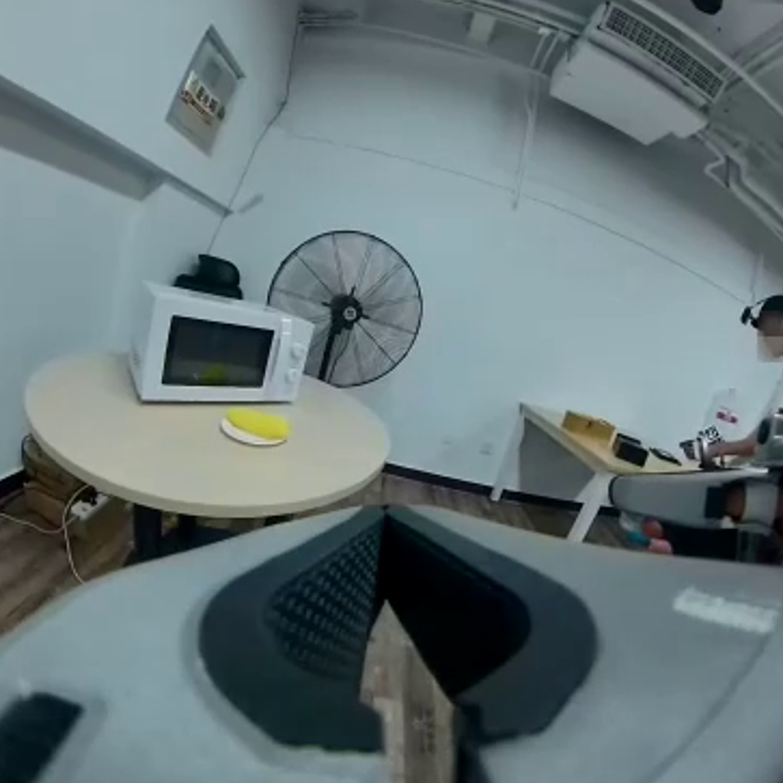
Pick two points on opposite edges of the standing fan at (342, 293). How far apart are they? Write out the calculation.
Physical span ≈ 80.0 cm
Opposite edges: (309, 237), (389, 373)
Apparent span = √((389 - 309)² + (373 - 237)²) = 158 px
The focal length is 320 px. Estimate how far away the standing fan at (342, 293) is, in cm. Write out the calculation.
Depth = focal length · physical span / apparent span = 320 · 80.0 / 158 = 162.0 cm
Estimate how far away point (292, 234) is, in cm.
205.8
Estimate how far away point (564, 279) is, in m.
2.05
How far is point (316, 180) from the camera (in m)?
2.02
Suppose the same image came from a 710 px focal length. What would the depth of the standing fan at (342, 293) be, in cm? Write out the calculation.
Depth = focal length · physical span / apparent span = 710 · 80.0 / 158 = 359.5 cm
